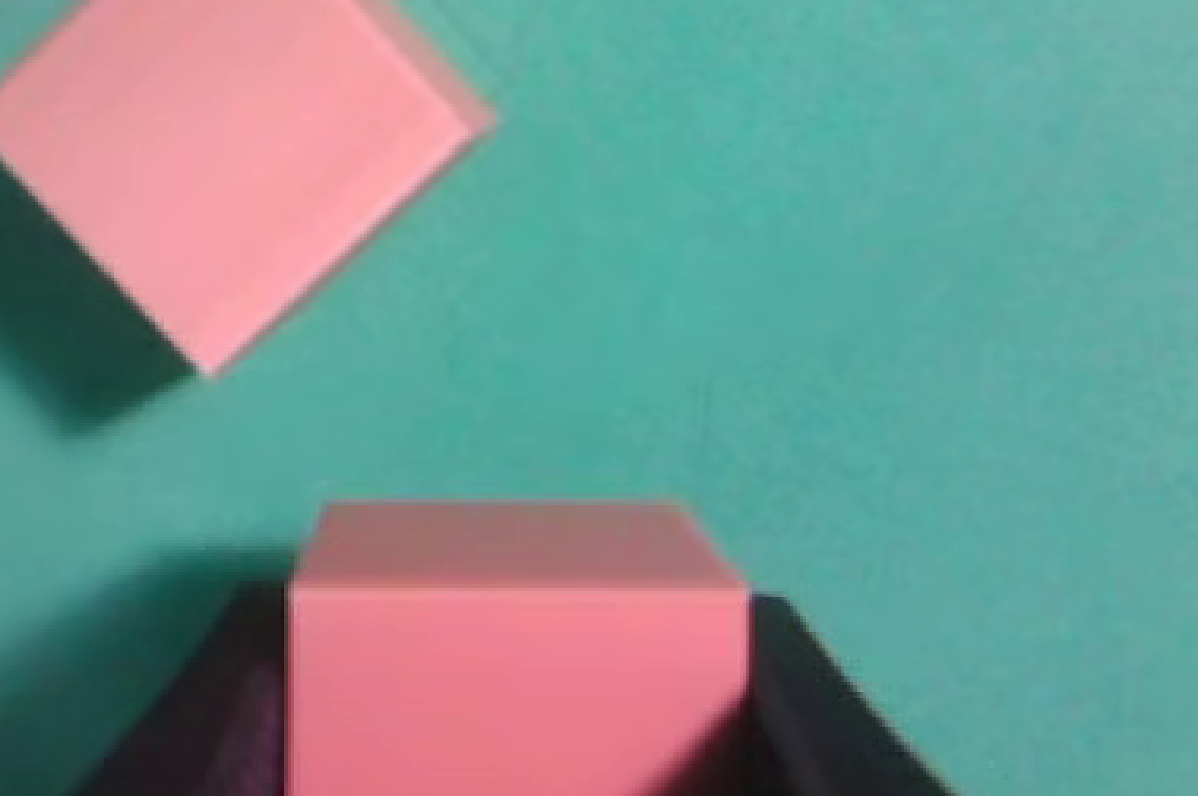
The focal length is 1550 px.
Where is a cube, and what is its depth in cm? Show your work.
Location: (519, 674)
Edge pixels: (289, 770), (734, 770)
Apparent size = 734 - 289 = 445 px
Real size ≈ 2.9 cm
Depth = focal length × real size / apparent size = 1550 × 2.9 / 445 = 10.1 cm
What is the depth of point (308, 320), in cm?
16.0
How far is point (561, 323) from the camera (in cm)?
15.9
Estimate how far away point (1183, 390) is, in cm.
15.7
